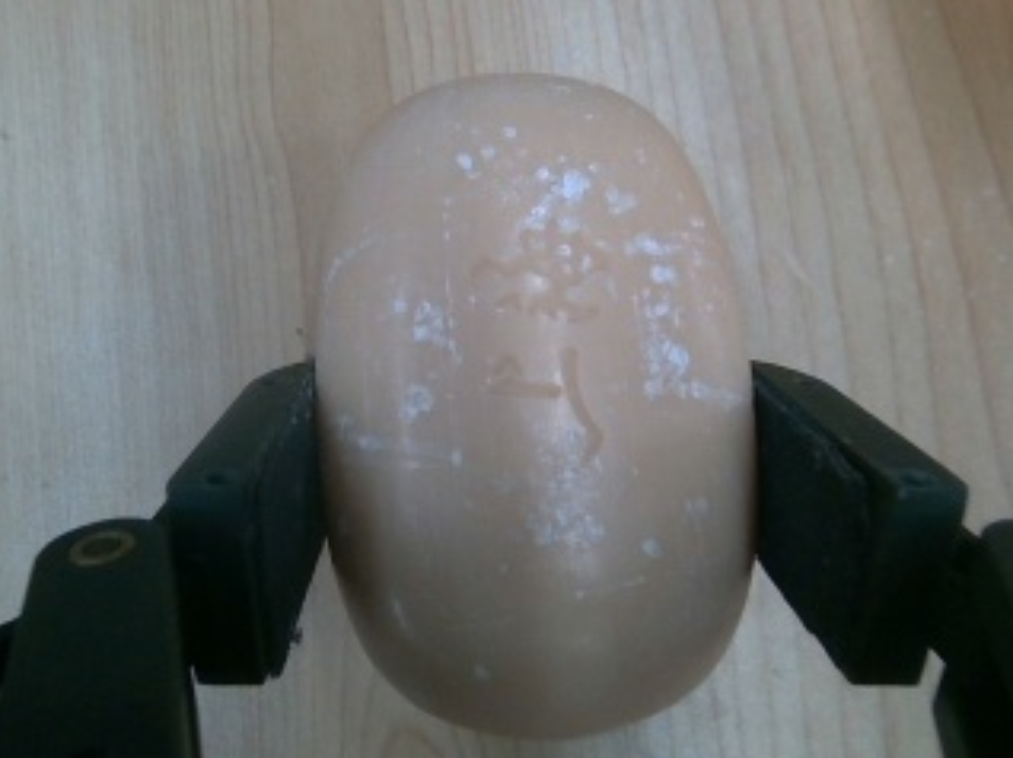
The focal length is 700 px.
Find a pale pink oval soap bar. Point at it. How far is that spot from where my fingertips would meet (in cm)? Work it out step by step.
Where the fingertips would meet: at (531, 415), depth: about 11.2 cm
Pale pink oval soap bar: at (536, 418), depth: about 7.2 cm
Forward = object depth - fingertip depth = 7.2 - 11.2 = -4.0 cm
Right of the fingertips: about -0.3 cm
Down from the fingertips: about -0.2 cm
Straight-line distance = sqrt(forward^2 + right^2 + down^2) = sqrt((-4.0)^2 + (-0.3)^2 + (-0.2)^2) = 4.0 cm
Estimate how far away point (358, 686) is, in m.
0.119
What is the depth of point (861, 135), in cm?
13.2
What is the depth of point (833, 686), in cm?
11.9
